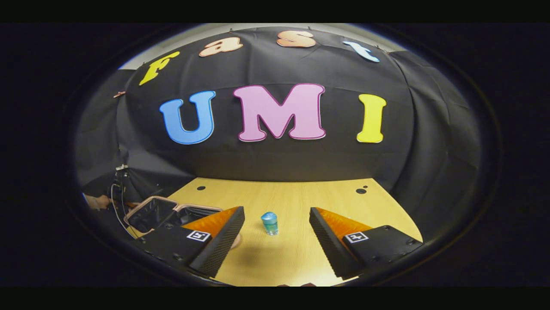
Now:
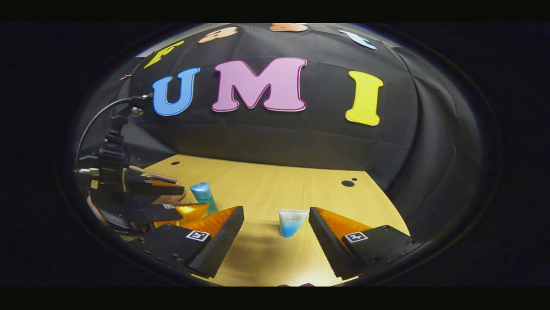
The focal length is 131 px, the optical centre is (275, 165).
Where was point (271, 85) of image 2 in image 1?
[295, 114]
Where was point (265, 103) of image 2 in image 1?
[291, 133]
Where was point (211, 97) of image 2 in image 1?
[234, 125]
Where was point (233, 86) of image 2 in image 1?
[258, 115]
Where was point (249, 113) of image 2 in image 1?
[276, 141]
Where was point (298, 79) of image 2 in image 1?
[319, 108]
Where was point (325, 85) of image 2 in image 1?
[341, 112]
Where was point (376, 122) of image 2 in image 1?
[380, 139]
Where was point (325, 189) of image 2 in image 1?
[345, 199]
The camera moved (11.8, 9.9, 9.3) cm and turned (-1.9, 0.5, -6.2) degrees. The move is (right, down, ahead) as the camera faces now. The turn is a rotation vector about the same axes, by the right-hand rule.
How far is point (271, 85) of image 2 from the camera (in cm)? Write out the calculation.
Match in image 1: (295, 114)
Lens distortion: too large to triangulate
Depth ~ 39.6 cm
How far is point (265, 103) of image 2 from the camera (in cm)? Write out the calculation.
Match in image 1: (291, 133)
Lens distortion: too large to triangulate
Depth ~ 44.7 cm
